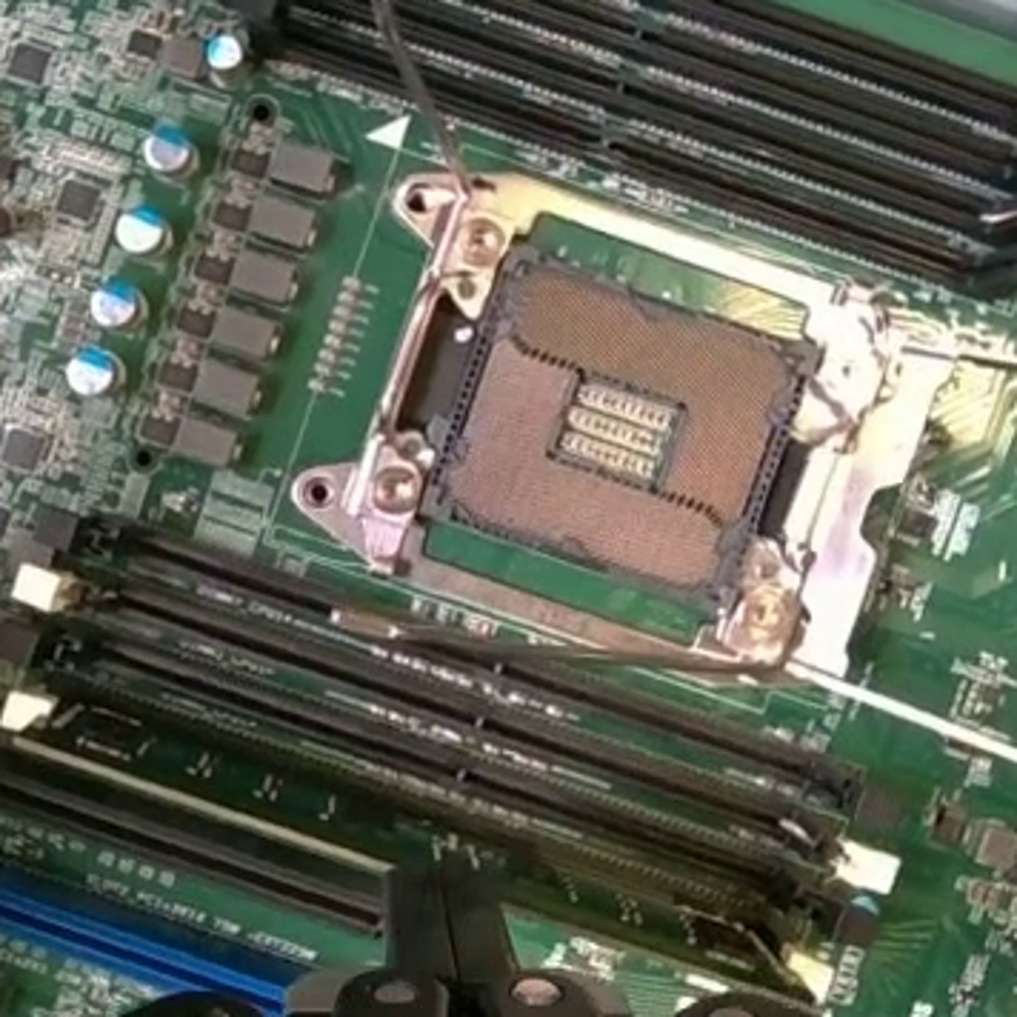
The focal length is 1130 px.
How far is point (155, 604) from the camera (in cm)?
20.2
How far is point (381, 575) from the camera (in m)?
0.202
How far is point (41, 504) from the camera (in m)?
0.207
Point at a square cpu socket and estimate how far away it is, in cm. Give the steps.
Location: (624, 418)
Edge pixels: (465, 381), (773, 479)
Size in the image = √((773 − 465)² + (479 − 381)²) = 323 px
Physical size ≈ 5.8 cm
Distance from the camera = focal length × physical size / size in the image = 1130 × 5.8 / 323 = 20.3 cm
